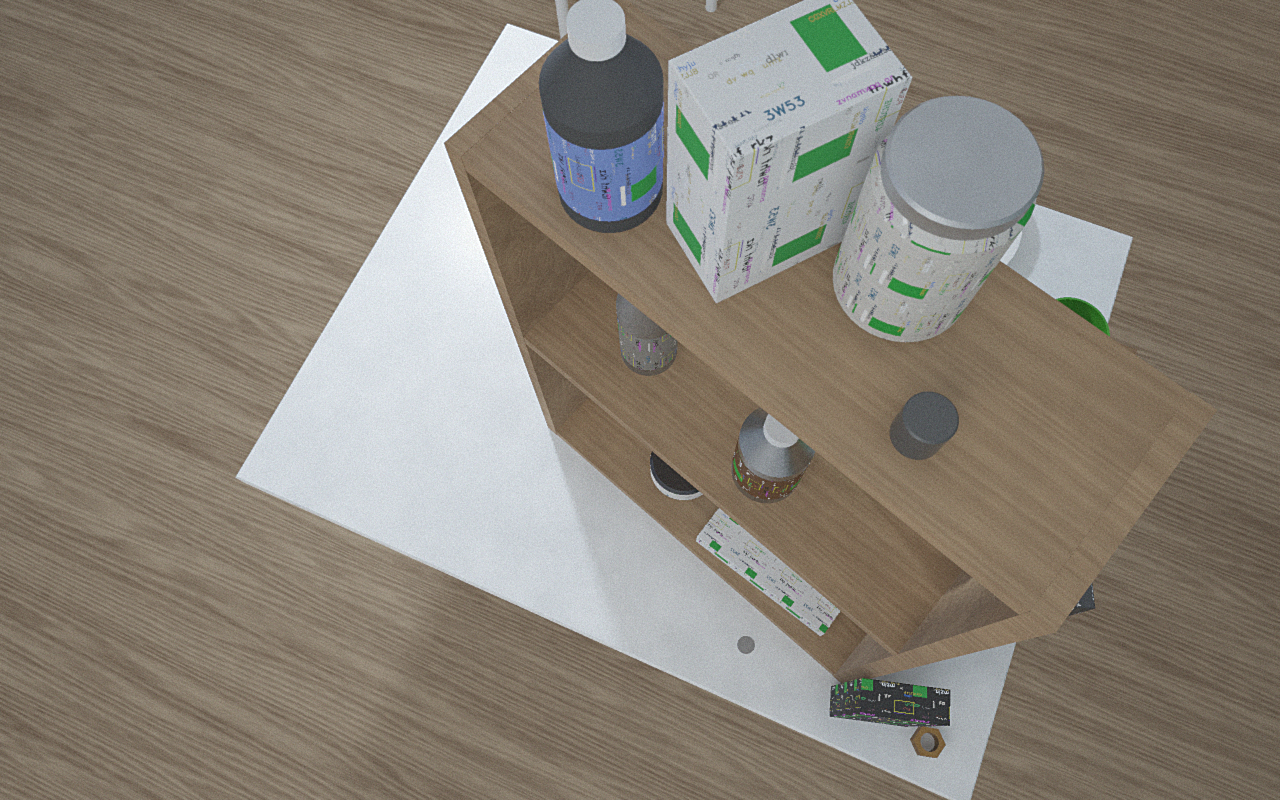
Question: The box seen at (x=776, y=139) — depth? Answer in a sentence.
Answer: The depth of the box seen at (x=776, y=139) is 1.4 feet.

Question: The surface at (x=1146, y=372) closer than 1 foot to the lens? Yes or no?
Answer: No.

Question: I need the actual distance from the jar seen at (x=936, y=216) to the bottle seen at (x=604, y=120), not the on-screen one. Answer in a sentence.
Answer: Going straight from the jar seen at (x=936, y=216) to the bottle seen at (x=604, y=120) covers 0.6 feet.

Question: Check if the jar seen at (x=936, y=216) is closer to camera than the surface at (x=7, y=28). Yes or no?
Answer: Yes.

Question: Between the surface at (x=53, y=216) and the bottle seen at (x=604, y=120), which is at greater depth? Answer in a sentence.
Answer: Comparing how far the surface at (x=53, y=216) and the bottle seen at (x=604, y=120) are from the camera, the farther is the surface at (x=53, y=216).

